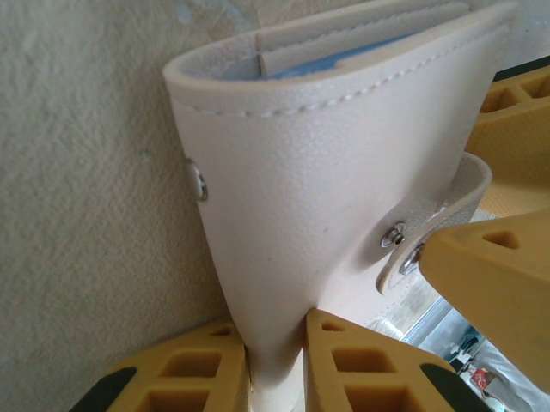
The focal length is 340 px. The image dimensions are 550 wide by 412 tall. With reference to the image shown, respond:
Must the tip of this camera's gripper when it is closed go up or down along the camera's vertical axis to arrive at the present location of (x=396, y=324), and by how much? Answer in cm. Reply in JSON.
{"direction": "down", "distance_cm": 4.6}

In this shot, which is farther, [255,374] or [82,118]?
[255,374]

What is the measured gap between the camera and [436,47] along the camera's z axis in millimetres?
55

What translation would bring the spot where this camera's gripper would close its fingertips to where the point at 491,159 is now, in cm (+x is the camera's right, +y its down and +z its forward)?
(6.7, -4.8, 0.8)

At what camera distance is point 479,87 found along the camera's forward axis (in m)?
0.075

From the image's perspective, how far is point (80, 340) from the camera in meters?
0.062

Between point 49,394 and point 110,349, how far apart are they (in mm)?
13

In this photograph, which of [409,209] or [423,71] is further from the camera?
[409,209]

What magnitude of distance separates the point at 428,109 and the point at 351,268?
3.9 cm

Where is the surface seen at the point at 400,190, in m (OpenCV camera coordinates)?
(0.029, -0.003, 0.075)

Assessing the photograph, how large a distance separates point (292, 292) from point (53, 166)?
45 millimetres

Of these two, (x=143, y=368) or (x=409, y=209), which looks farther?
(x=409, y=209)

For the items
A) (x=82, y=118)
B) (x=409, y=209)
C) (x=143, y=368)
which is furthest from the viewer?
(x=409, y=209)

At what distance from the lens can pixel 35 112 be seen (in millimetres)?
40

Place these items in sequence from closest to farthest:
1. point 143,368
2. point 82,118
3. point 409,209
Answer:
point 82,118 < point 143,368 < point 409,209

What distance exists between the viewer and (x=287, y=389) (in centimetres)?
9.3

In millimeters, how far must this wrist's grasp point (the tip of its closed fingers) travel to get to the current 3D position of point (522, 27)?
129

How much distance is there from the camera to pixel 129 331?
0.069 m

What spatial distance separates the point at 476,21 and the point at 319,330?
0.228ft

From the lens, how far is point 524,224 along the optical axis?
0.226 ft

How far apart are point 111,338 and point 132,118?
1.78 inches

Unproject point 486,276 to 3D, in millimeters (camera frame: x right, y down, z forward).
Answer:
(44, 15, 68)

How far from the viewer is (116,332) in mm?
67

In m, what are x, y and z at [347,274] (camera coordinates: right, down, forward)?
(0.018, 0.017, 0.080)

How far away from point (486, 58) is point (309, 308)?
66 millimetres

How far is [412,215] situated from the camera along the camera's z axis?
0.089m

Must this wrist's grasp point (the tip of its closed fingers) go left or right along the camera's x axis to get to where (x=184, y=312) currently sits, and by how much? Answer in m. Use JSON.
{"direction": "left", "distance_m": 0.021}
